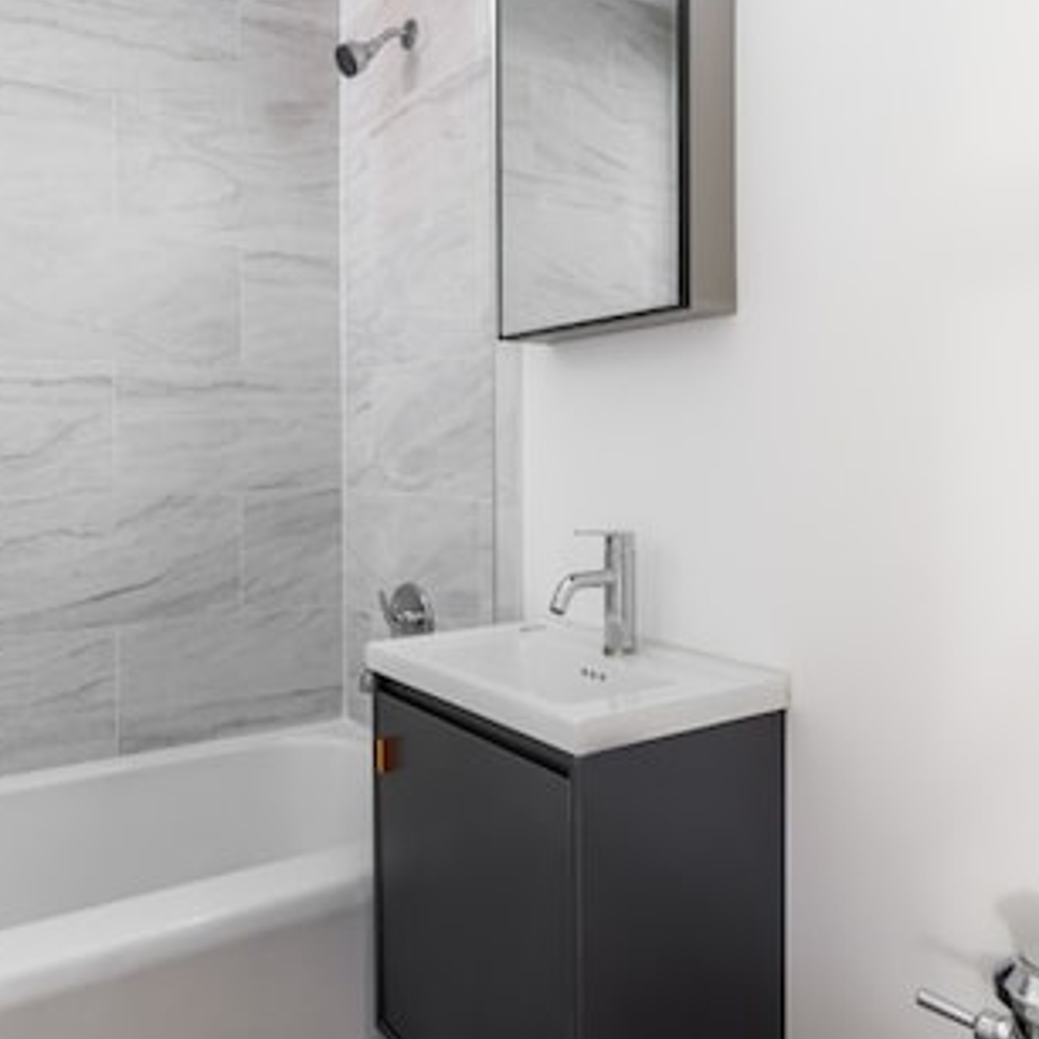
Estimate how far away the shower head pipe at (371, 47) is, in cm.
204.5
